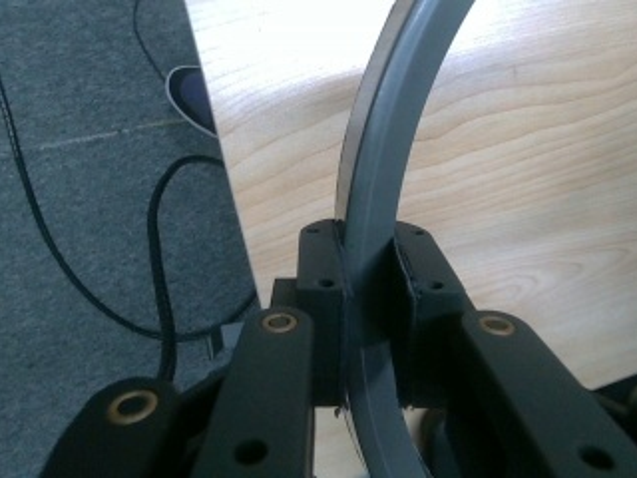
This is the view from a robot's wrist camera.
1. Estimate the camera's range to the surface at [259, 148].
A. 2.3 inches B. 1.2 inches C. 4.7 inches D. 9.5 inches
D
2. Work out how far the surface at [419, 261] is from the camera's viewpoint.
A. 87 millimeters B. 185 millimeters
A
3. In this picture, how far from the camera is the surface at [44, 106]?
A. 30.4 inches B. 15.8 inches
A
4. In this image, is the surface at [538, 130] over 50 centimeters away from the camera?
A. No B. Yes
A
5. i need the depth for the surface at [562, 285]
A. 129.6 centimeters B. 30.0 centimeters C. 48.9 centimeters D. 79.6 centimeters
B
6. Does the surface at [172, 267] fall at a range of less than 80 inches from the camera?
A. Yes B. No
A
